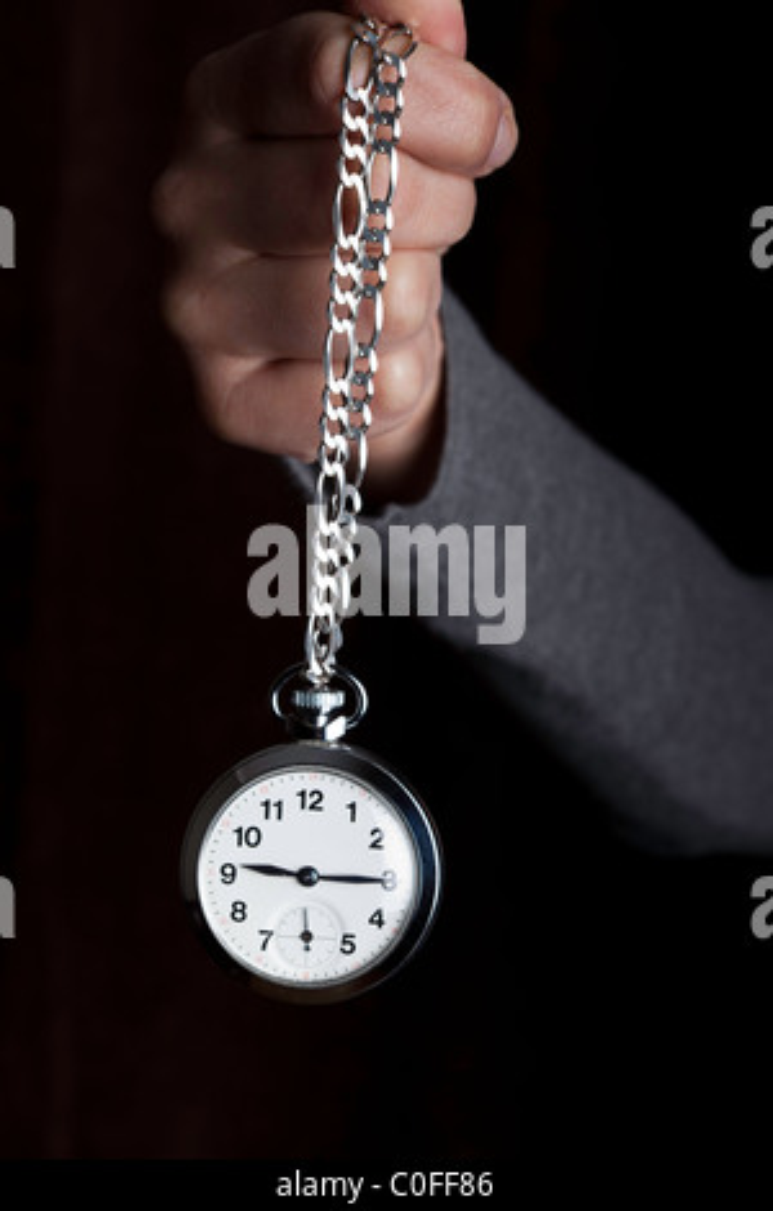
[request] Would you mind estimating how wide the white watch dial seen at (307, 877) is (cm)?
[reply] 4.2 cm
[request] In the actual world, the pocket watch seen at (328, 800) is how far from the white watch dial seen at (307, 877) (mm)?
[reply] 15 mm
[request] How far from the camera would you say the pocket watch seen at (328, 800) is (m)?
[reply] 0.401 m
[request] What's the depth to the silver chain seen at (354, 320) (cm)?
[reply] 39.9 cm
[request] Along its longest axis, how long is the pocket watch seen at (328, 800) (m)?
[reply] 0.185 m
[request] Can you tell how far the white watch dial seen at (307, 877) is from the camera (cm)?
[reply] 39.7 cm
